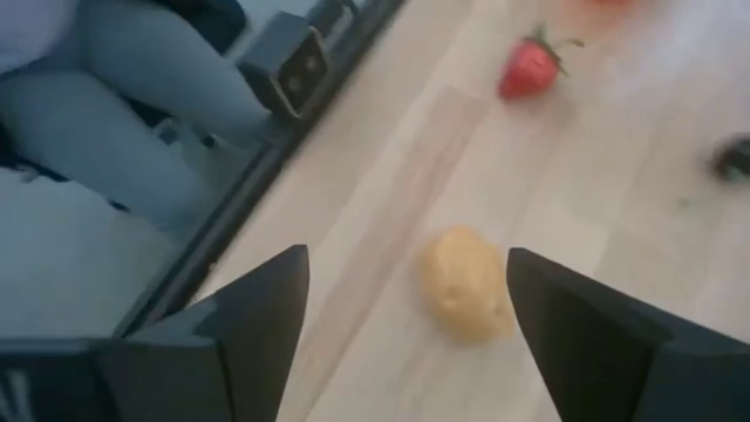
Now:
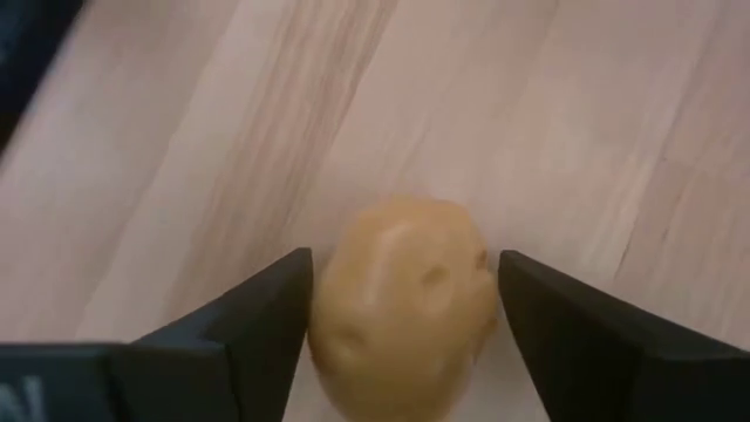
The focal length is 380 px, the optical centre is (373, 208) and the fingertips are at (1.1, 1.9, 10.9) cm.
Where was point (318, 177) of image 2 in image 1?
[426, 218]
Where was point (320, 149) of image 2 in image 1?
[428, 205]
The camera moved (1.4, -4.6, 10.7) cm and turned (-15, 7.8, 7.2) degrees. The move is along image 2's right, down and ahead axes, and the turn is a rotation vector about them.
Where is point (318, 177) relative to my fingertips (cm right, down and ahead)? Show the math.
In image 1: (426, 218)
Lens distortion: small
With the camera's turn undone = (426, 218) rotated by (15, -7.8, -7.2) degrees = (369, 114)
Disparity in y = 114 − 177 = -63 px
Pixels from centre = 114 − 208 = -94 px
Depth = (focal length × move down − pixels from centre × move ahead) / disparity = (380 × (-4.6) − (-94) × 10.7) / (-63) = (-1748 − (-1005.8)) / (-63) = -742.2 / (-63) = 11.8 cm
Right of the camera = (x − centre x) × depth / focal length = (318 − 373) × 11.8 / 380 = -1.7 cm
Down from the camera = (y − centre y) × depth / focal length = (177 − 208) × 11.8 / 380 = -1.0 cm
From the fingertips = (right, down, depth) − fingertips = (-1.7, -1.0, 11.8) − (1.1, 1.9, 10.9) = (-2.8, -2.9, 0.9) cm
Between the fingers? no
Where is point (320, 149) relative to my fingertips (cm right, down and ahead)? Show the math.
In image 1: (428, 205)
Lens distortion: small
With the camera's turn undone = (428, 205) rotated by (15, -7.8, -7.2) degrees = (370, 100)
Disparity in x = 370 − 320 = 50 px
Pixels from centre = 370 − 373 = -3 px
Depth = (focal length × move right − pixels from centre × move ahead) / disparity = (380 × 1.4 − (-3) × 10.7) / 50 = (532 − (-32.1)) / 50 = 564.1 / 50 = 11.3 cm
Right of the camera = (x − centre x) × depth / focal length = (320 − 373) × 11.3 / 380 = -1.6 cm
Down from the camera = (y − centre y) × depth / focal length = (149 − 208) × 11.3 / 380 = -1.8 cm
From the fingertips = (right, down, depth) − fingertips = (-1.6, -1.8, 11.3) − (1.1, 1.9, 10.9) = (-2.7, -3.7, 0.4) cm
Between the fingers? no
